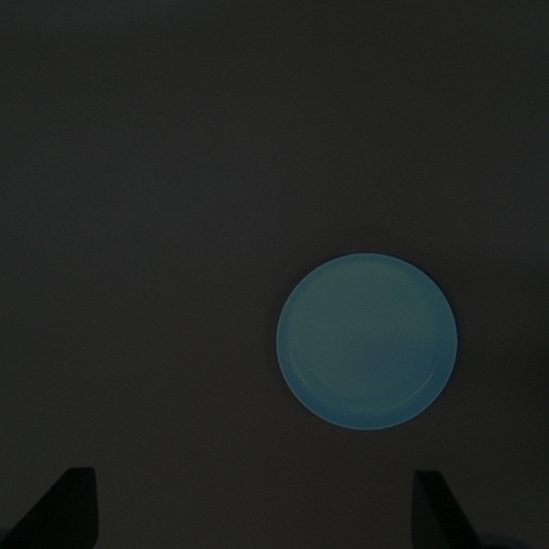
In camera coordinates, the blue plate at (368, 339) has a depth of 56.8 cm.
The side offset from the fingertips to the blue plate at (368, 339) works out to 9.5 cm right.
